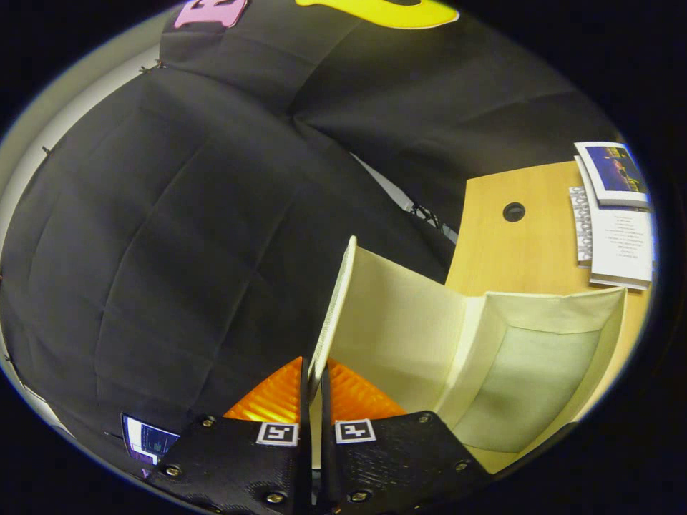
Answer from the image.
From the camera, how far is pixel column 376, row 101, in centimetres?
Depth: 43.9 centimetres.

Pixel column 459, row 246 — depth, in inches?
20.3 inches from the camera.

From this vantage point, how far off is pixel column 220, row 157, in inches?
About 17.6 inches from the camera.

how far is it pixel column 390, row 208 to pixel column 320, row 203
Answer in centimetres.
It comes to 26.9 centimetres.

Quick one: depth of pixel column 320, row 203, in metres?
It's about 0.605 metres away.

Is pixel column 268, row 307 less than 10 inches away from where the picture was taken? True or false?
false

